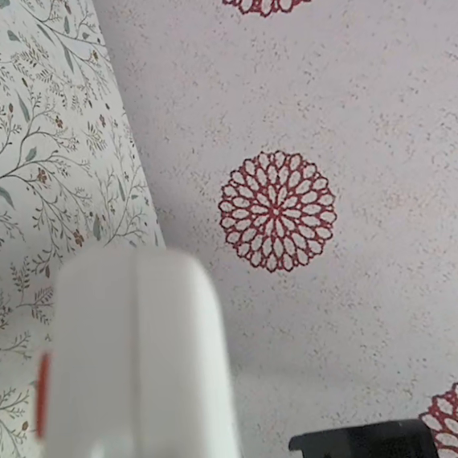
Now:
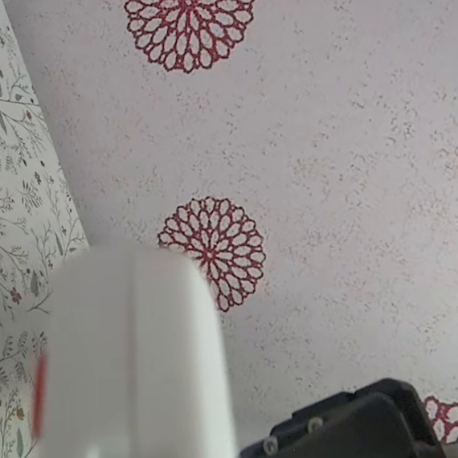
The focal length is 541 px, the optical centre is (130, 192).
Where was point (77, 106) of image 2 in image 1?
[144, 49]
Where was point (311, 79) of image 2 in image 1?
[401, 27]
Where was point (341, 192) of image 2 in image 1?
[426, 153]
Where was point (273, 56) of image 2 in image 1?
[360, 1]
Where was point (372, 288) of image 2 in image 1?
[451, 257]
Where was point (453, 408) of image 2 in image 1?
out of view
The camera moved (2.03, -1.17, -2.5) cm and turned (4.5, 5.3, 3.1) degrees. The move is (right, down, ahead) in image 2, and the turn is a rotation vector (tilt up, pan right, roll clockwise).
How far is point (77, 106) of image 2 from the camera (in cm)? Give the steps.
In image 1: (144, 49)
Lens distortion: small, but non-square pixels can throw off triangulation
Estimated depth ≈ 90.7 cm
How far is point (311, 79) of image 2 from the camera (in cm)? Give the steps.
In image 1: (401, 27)
Lens distortion: small, but non-square pixels can throw off triangulation
Estimated depth ≈ 81.0 cm
